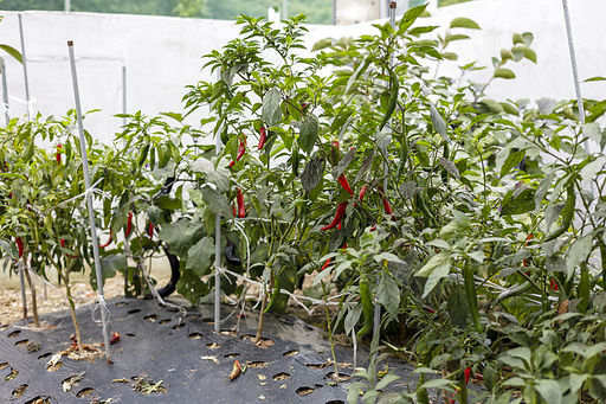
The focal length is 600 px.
Please tell me the depth of the green chili pepper @ (471,295) as seen from the camera.
Roughly 1118 millimeters
the green chili pepper @ (471,295), width
Roughly 15 millimeters
Before I do anything, I need to know how wide the green leaf @ (388,294) is.
Roughly 41 millimeters
Where along the depth axis is the hanging chili pepper @ (366,305), counting from the camera?
Roughly 1154 millimeters
teleop here, will the hanging chili pepper @ (366,305) fit between the pads at 30 millimeters open?
Yes
Compute the real length of the hanging chili pepper @ (366,305).
Roughly 115 millimeters
How far is the green leaf @ (388,294) from where the picture was taken?
Roughly 1138 millimeters
Need to know how long the green chili pepper @ (471,295) is before moving on.
Roughly 133 millimeters
